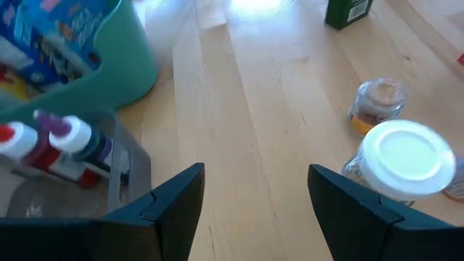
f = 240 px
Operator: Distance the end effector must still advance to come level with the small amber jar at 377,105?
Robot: The approach-axis offset between the TCP and the small amber jar at 377,105 is 4.2 inches.
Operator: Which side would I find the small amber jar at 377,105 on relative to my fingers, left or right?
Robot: To reach the small amber jar at 377,105, the hand has to go right.
